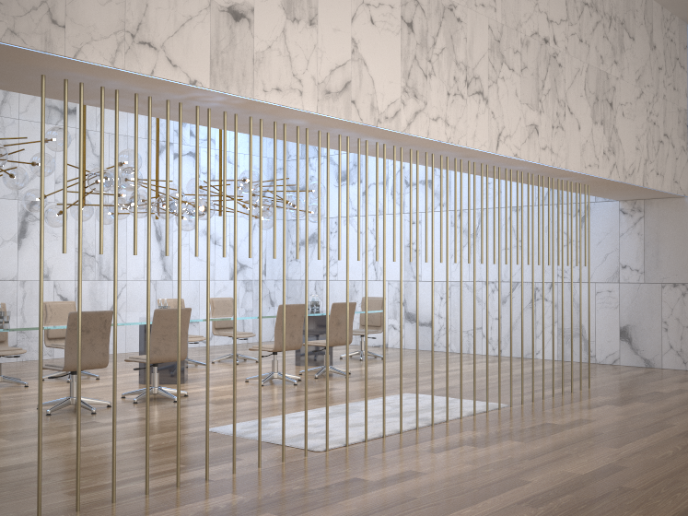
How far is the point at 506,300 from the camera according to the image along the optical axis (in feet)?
45.2

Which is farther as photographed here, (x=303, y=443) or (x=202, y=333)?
(x=202, y=333)

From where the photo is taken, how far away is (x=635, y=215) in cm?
1241

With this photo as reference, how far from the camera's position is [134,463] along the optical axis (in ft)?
18.9

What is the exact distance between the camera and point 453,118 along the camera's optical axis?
7.17m

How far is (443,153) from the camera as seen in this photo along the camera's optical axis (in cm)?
773

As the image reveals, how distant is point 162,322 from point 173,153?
270 inches

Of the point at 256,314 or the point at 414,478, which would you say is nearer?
the point at 414,478

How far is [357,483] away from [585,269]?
854cm

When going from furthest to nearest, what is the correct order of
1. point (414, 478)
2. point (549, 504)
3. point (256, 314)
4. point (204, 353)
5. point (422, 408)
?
point (204, 353) → point (256, 314) → point (422, 408) → point (414, 478) → point (549, 504)

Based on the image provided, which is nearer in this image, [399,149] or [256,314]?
[399,149]

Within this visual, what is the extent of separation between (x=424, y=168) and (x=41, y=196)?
1096cm

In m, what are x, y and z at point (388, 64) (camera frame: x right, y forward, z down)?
(0.35, 6.45, -1.53)

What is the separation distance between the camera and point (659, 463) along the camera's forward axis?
5.98 metres

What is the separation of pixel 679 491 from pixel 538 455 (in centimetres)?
118

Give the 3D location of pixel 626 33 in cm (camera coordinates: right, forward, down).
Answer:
(349, 1023, -277)

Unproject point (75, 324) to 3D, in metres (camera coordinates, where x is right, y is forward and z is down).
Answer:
(-2.58, 7.76, 0.64)

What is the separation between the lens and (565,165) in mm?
8854

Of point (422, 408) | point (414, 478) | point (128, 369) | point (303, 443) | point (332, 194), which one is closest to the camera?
point (414, 478)

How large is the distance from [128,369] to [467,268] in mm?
6033

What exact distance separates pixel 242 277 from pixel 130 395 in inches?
281

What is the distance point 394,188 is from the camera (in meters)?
6.95

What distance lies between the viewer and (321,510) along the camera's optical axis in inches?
185
